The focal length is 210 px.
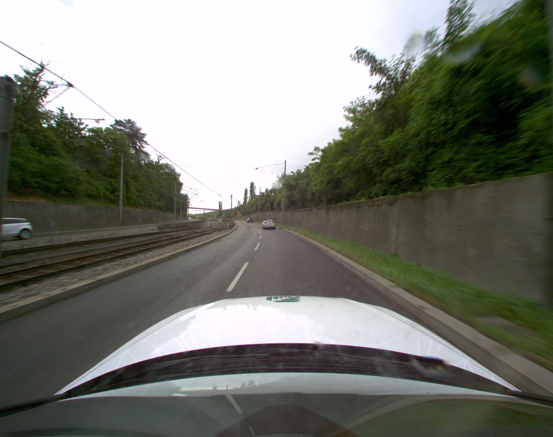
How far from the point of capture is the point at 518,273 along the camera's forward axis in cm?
311

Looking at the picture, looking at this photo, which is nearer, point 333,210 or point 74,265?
point 74,265

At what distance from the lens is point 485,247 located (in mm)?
3648

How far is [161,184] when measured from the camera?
67.4 m

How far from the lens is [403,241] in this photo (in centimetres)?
604

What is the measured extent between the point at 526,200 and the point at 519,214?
0.22m

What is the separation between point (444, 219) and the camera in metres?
4.64

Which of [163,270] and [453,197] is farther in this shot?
[163,270]

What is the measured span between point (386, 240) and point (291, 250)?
4404 mm

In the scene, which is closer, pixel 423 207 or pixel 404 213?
pixel 423 207

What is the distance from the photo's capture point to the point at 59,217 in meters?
22.2

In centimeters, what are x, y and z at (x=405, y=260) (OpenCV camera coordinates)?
(355, 121, 588)

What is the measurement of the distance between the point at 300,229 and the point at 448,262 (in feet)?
60.8

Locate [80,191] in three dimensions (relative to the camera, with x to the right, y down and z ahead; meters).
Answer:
(-25.61, -3.28, 26.53)

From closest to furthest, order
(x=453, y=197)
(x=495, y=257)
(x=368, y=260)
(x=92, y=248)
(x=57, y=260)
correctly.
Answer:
(x=495, y=257) < (x=453, y=197) < (x=368, y=260) < (x=57, y=260) < (x=92, y=248)

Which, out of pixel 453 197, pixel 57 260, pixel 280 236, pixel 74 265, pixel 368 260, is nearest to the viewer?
pixel 453 197

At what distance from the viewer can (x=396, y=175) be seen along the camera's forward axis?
9.01 m

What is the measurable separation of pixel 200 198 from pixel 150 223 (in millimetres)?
12233

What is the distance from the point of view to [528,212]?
307 centimetres

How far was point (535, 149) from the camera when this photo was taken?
5.15m

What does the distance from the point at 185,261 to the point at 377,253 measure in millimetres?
6921

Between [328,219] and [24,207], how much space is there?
2713 cm

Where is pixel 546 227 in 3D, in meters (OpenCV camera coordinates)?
(3.75, 0.14, 2.91)
